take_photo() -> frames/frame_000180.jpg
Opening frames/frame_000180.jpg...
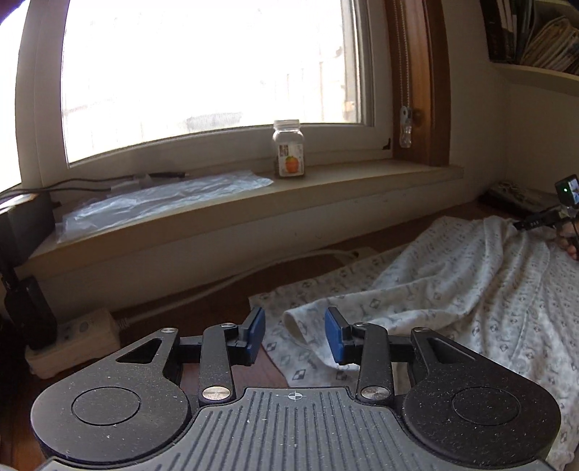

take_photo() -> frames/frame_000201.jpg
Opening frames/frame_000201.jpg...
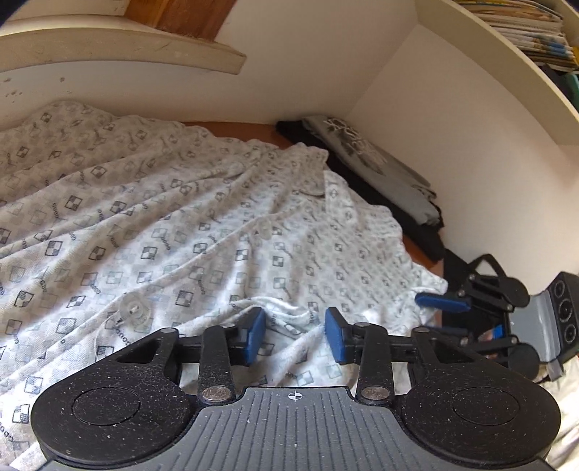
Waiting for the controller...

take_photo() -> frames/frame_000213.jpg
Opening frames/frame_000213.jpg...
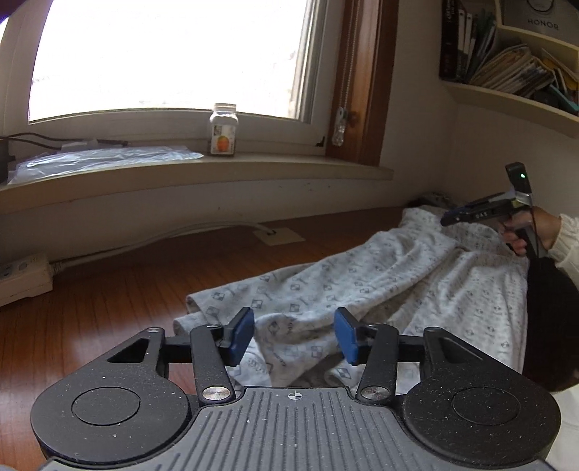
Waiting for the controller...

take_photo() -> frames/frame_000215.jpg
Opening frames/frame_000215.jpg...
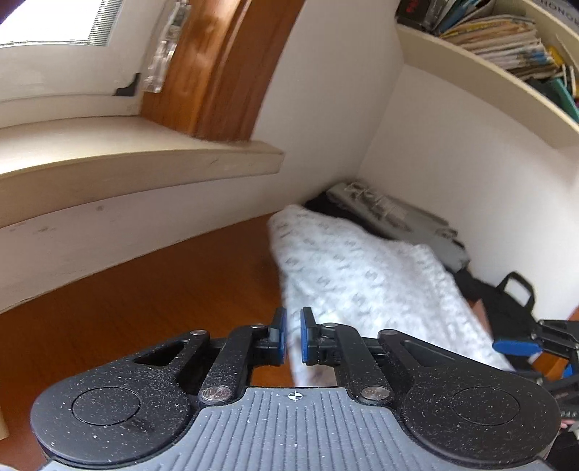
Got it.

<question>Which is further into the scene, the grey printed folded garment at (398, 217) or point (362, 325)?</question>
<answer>grey printed folded garment at (398, 217)</answer>
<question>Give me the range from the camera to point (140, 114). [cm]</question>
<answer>23.2</answer>
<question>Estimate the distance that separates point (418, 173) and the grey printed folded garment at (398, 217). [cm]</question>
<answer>24.2</answer>
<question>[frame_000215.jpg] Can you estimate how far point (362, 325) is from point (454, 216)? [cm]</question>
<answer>66.8</answer>
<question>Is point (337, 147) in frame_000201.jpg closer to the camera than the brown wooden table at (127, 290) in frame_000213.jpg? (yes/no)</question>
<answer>no</answer>
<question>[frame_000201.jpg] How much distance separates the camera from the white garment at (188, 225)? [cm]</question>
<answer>18.2</answer>
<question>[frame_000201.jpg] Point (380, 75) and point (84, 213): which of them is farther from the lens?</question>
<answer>point (380, 75)</answer>
